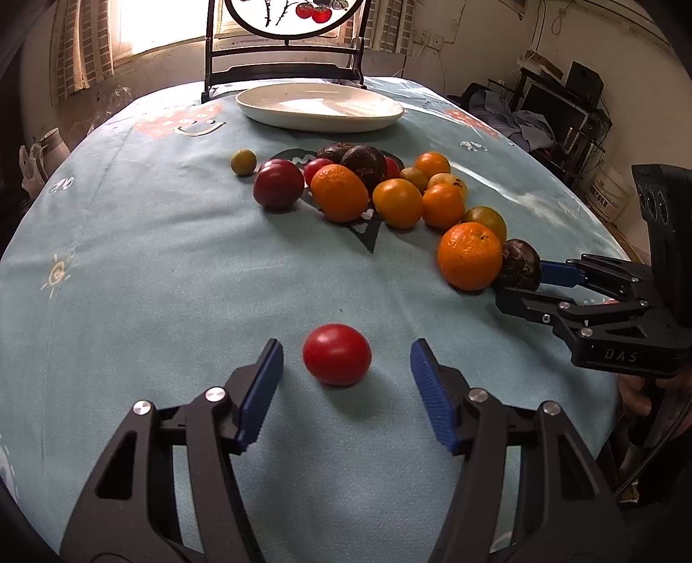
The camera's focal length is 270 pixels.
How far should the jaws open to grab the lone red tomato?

3.1 cm

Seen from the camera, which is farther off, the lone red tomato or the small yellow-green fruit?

the small yellow-green fruit

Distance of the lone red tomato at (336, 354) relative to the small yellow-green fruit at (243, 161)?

19.4 cm

